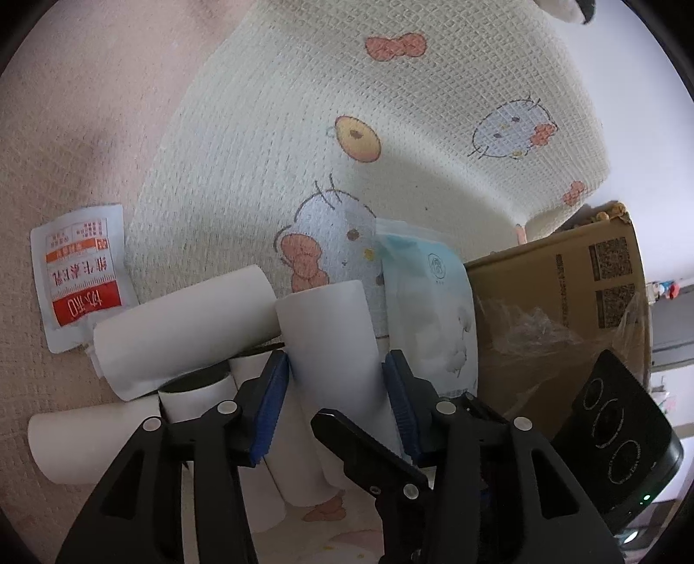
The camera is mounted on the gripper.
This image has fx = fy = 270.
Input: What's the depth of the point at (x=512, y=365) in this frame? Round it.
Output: 18 cm.
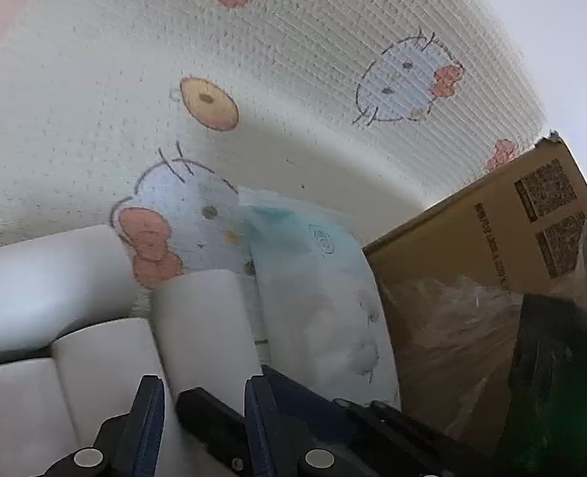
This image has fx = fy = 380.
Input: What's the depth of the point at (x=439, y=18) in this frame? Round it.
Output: 30 cm.
